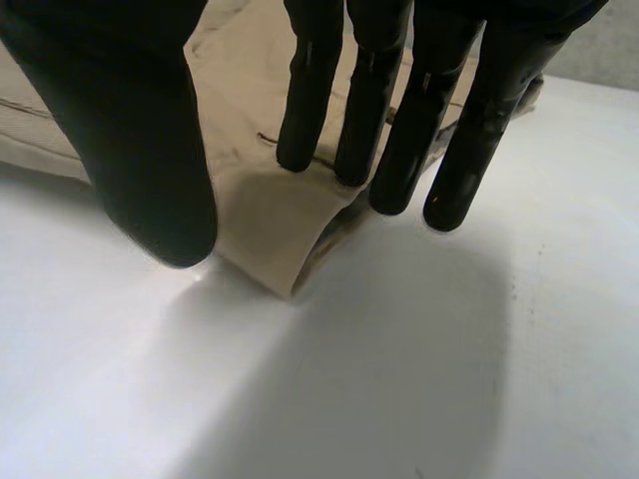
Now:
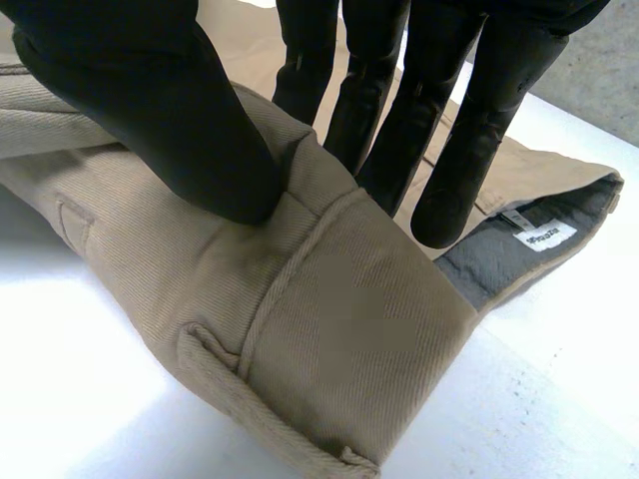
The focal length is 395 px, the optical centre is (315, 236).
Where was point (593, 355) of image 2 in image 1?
[576, 243]
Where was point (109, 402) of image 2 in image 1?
[36, 455]
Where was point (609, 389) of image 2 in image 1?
[603, 268]
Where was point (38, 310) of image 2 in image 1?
out of view
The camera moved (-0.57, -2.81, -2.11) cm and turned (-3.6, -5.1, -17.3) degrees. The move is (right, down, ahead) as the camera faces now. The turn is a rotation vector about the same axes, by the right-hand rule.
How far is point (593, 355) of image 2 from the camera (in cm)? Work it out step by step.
In image 1: (576, 243)
Lens distortion: small
With the camera's turn undone = (576, 243) rotated by (3.6, 5.1, 17.3) degrees = (616, 306)
Parallax in y = 306 − 355 = -49 px
Pixels from centre = 306 − 236 = 70 px
Depth = (focal length × move down − pixels from centre × move ahead) ÷ parallax = (395 × (-2.81) − 70 × (-2.11)) ÷ (-49) = (-1109.95 − (-147.7)) ÷ (-49) = -962.25 ÷ (-49) = 19.6 cm
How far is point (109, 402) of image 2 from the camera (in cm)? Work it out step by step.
In image 1: (36, 455)
Lens distortion: small
With the camera's turn undone = (36, 455) rotated by (3.6, 5.1, 17.3) degrees = (48, 333)
Parallax in y = 333 − 402 = -69 px
Pixels from centre = 333 − 236 = 97 px
Depth = (focal length × move down − pixels from centre × move ahead) ÷ parallax = (395 × (-2.81) − 97 × (-2.11)) ÷ (-69) = (-1109.95 − (-204.67)) ÷ (-69) = -905.28 ÷ (-69) = 13.1 cm
